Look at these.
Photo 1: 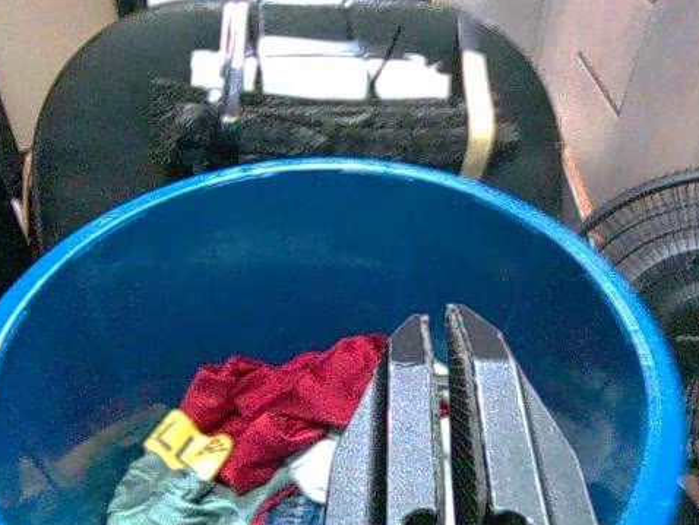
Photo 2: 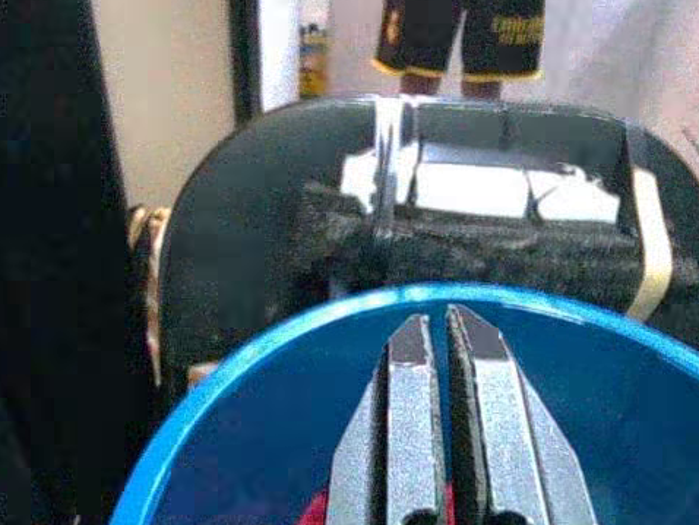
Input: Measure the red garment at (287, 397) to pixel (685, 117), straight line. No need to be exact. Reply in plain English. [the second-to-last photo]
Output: I get 87 cm.
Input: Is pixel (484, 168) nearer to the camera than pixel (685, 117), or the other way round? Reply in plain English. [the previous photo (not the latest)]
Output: Pixel (484, 168) is closest.
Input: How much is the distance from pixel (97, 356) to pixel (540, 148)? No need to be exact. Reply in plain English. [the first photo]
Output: Best guess: 36 cm.
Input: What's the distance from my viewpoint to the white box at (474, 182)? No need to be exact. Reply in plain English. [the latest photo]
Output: Maybe 38 cm.
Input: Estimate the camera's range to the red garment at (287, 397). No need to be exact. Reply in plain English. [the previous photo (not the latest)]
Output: Looks like 41 cm.
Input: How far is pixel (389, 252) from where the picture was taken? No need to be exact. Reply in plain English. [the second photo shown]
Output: It's roughly 35 cm from the lens.
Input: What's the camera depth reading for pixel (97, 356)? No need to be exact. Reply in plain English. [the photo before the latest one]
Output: Roughly 34 cm.
